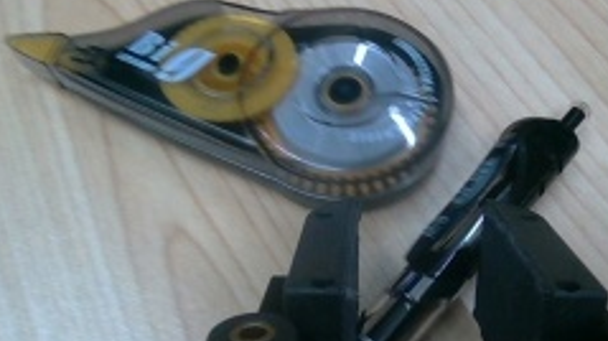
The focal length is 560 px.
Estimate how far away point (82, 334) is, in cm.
11.0
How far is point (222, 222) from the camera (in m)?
0.12
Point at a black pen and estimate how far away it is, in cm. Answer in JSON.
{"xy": [535, 146], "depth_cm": 10.5}
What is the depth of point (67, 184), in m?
0.12
